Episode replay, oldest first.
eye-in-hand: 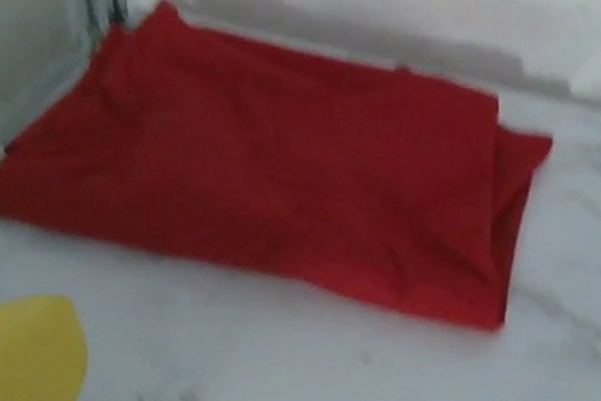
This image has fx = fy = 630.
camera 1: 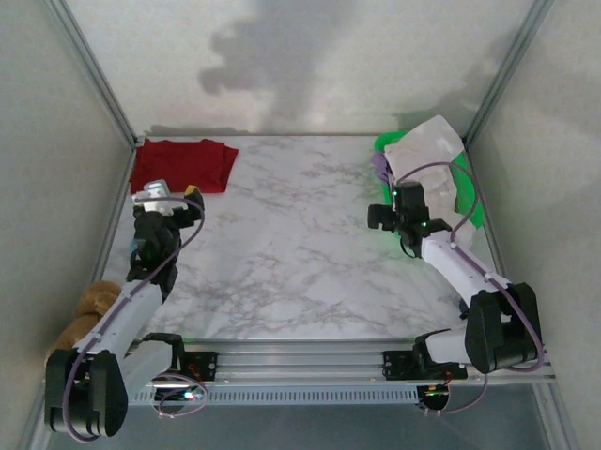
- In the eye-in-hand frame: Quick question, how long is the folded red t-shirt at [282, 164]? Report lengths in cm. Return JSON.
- {"result_cm": 30.8}
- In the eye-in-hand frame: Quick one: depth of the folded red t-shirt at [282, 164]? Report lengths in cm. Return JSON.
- {"result_cm": 38.4}
